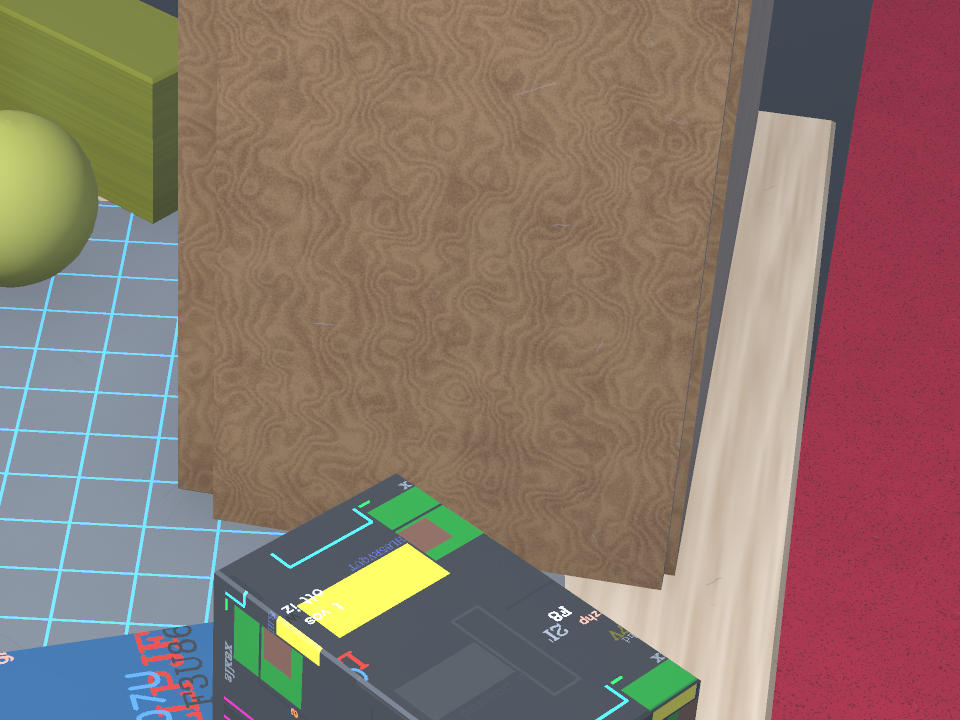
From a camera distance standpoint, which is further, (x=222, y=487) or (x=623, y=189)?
(x=222, y=487)

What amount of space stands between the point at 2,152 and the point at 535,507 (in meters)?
0.242

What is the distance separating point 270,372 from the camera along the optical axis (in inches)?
34.98

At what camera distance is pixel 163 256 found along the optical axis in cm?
105.4

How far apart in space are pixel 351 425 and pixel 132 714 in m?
0.122

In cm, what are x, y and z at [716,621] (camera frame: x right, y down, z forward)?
(7.7, 8.5, 90.2)

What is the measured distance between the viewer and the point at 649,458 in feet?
2.894

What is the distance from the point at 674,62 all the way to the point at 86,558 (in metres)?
0.261

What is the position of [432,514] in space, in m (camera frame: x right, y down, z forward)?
(-0.012, 0.038, 0.676)

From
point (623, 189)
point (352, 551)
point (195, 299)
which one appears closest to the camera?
point (352, 551)

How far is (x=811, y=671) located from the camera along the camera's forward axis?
91.13 inches

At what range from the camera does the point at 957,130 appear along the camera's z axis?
306.9 centimetres

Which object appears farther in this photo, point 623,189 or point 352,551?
point 623,189

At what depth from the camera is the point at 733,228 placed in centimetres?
101.6

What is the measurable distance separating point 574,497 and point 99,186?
0.281 meters

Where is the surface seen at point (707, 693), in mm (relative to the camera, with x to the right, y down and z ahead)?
(72, 105, 873)

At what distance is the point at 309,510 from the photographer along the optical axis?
0.918 m

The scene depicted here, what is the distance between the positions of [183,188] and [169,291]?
0.173m

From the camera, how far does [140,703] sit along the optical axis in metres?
0.838

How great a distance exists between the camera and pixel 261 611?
64.6 cm

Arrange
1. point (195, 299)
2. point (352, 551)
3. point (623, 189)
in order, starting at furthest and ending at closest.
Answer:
point (195, 299) → point (623, 189) → point (352, 551)

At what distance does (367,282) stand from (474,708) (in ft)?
0.868

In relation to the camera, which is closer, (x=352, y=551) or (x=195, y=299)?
(x=352, y=551)
